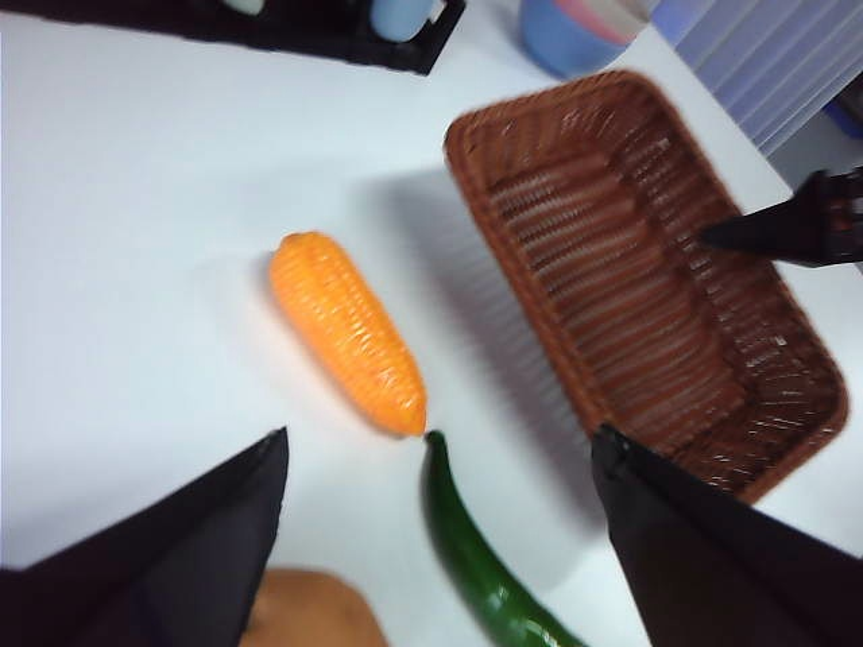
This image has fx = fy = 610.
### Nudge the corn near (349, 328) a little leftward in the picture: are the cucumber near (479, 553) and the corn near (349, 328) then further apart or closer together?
further apart

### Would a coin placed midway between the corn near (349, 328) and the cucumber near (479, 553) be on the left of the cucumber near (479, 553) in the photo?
yes

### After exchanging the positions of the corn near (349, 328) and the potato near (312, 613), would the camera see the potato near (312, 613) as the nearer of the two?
no

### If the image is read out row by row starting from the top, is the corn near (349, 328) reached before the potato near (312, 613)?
yes

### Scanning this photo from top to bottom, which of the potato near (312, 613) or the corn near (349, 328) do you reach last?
the potato

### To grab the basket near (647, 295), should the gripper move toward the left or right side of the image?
right

